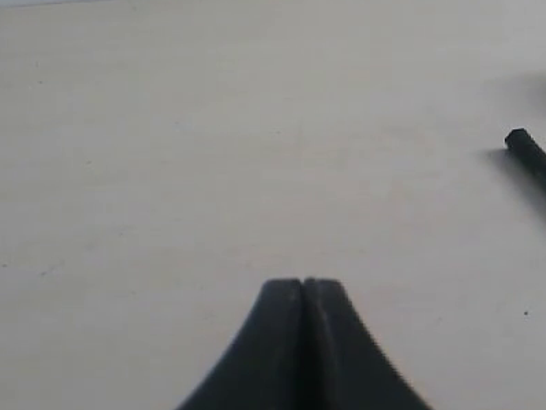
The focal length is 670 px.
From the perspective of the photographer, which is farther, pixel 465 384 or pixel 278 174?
pixel 278 174

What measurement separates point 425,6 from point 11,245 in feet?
1.469

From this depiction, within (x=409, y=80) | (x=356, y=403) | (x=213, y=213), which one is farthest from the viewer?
(x=409, y=80)

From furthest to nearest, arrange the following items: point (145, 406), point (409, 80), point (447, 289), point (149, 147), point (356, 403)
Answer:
point (409, 80)
point (149, 147)
point (447, 289)
point (145, 406)
point (356, 403)

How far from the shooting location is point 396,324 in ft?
1.113

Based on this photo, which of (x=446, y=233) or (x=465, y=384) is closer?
(x=465, y=384)

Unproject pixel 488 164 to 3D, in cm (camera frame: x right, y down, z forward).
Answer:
(14.3, -2.7, 44.3)

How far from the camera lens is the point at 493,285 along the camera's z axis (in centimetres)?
35.9

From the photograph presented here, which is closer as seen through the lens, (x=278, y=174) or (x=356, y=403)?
(x=356, y=403)

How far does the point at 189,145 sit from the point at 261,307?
363mm

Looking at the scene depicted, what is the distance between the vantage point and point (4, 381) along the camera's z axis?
316 millimetres

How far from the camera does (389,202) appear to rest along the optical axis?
41.0cm

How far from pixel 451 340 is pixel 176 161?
0.688 feet

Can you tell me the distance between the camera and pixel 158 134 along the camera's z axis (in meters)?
0.469

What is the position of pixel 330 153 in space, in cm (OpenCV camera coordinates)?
(3.9, -3.5, 45.1)

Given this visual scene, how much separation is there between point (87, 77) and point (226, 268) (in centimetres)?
23.9

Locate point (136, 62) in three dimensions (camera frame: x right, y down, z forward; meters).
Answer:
(-0.111, -0.116, 0.549)

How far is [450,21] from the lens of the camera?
62.1 cm

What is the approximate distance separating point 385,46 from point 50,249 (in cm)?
33.7

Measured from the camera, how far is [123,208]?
1.338ft

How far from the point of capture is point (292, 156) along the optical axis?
0.448 metres

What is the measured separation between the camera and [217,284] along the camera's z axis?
14.17 inches

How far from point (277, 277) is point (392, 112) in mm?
189
